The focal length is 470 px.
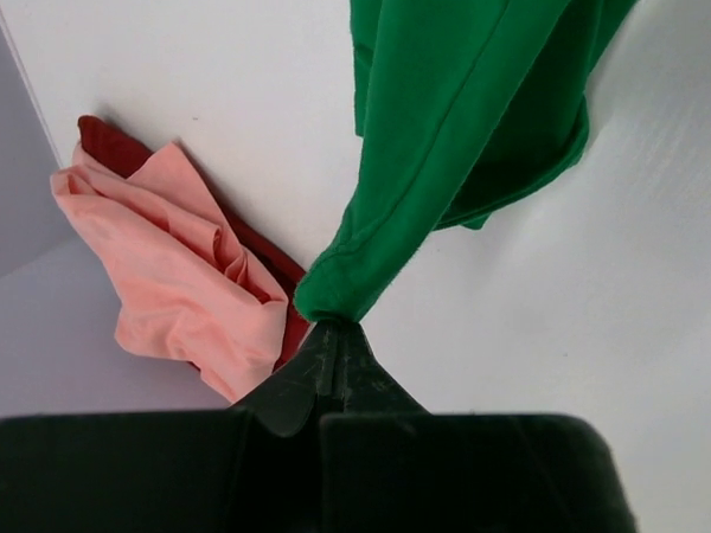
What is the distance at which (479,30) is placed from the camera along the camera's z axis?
139 mm

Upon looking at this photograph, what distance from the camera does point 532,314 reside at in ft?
0.831

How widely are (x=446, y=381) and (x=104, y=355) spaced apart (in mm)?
404

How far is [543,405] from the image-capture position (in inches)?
11.44

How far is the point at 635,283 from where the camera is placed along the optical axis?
8.16 inches

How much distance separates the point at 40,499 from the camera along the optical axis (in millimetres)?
30

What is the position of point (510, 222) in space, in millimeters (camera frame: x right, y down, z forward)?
(77, -22, 228)

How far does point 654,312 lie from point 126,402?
50.0 cm

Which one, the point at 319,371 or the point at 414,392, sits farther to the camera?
the point at 414,392

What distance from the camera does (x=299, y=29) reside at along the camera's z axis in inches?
9.33

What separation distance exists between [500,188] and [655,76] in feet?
0.219

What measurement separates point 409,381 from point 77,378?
1.242 ft

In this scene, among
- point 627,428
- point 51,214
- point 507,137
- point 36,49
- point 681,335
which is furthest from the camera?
point 51,214

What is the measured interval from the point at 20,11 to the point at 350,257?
0.431 meters

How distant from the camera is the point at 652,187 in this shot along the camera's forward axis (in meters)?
0.180

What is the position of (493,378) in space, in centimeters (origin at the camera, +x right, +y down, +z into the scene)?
(9.1, 7.4, 30.3)

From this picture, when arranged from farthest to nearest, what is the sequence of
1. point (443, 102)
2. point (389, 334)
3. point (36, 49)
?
point (36, 49)
point (389, 334)
point (443, 102)

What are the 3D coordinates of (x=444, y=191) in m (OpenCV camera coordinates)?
(0.028, -0.024, 0.145)

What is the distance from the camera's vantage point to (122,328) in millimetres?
489

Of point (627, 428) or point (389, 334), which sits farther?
point (389, 334)

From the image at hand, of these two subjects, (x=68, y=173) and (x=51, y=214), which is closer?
(x=68, y=173)

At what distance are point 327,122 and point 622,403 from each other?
22.6 cm

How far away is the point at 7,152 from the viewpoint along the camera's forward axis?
1.699 ft
